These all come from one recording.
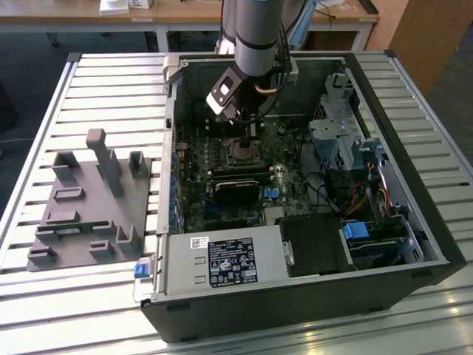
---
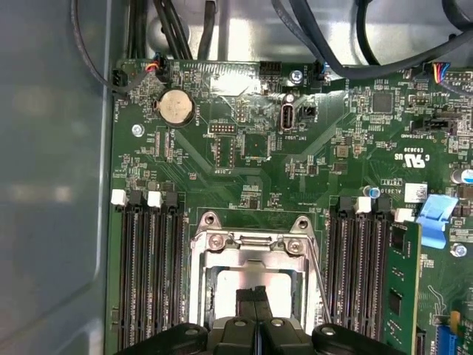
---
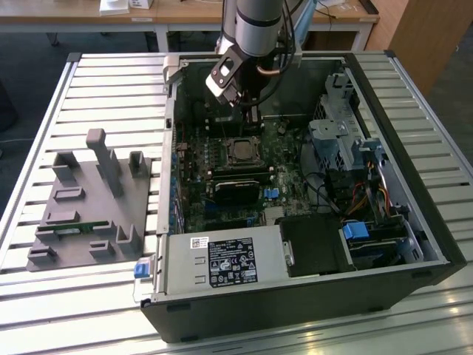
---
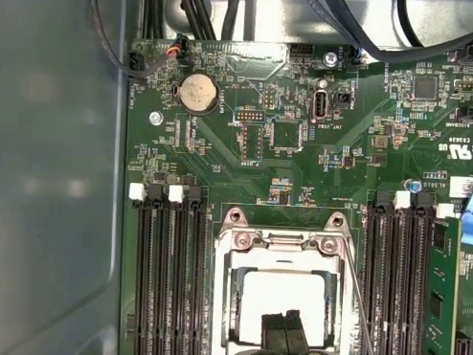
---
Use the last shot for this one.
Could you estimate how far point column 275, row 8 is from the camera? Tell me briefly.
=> About 22.0 cm.
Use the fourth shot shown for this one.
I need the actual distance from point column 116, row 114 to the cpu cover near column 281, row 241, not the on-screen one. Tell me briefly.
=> I get 11.1 cm.
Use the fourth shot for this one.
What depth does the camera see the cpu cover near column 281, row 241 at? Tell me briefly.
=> Approximately 20.1 cm.
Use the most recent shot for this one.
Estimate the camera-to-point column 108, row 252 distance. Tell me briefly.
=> 20.5 cm or so.
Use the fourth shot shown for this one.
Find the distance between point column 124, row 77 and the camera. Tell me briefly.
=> The camera is 21.0 cm from point column 124, row 77.
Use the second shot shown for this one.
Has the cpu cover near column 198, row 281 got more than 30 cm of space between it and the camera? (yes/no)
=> No.
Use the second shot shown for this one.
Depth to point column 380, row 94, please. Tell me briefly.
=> 17.3 cm from the camera.
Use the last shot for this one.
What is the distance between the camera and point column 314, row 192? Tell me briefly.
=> 20.5 cm, roughly.
